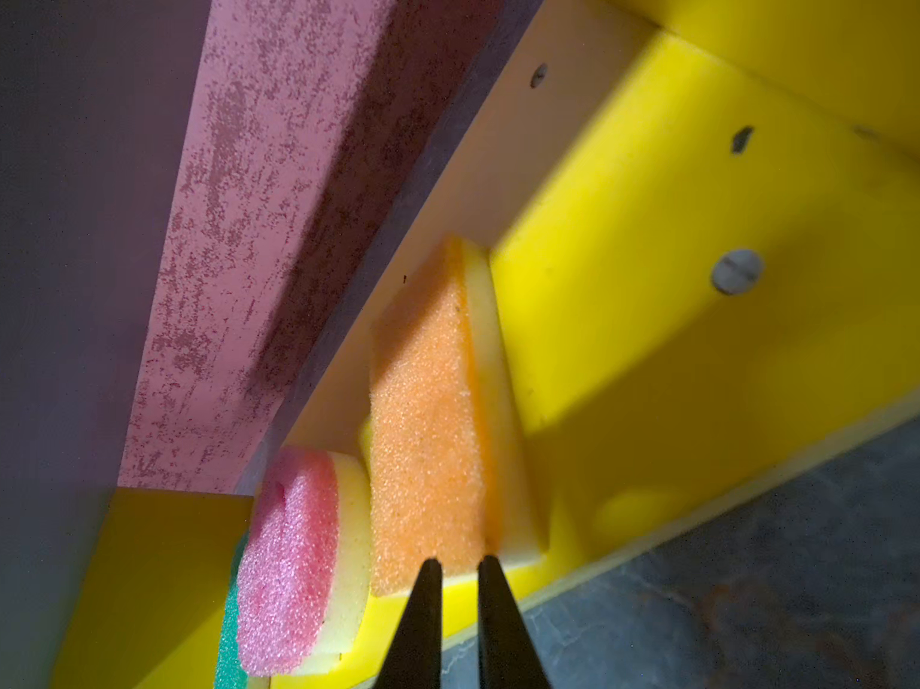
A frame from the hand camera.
### Whats the length of the orange-faced sponge at pixel (446, 465)
I need it in centimetres. Format: JSON
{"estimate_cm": 11.2}

### The orange-faced sponge at pixel (446, 465) is how far from the camera in centimetres? Format: JSON
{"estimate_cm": 12.8}

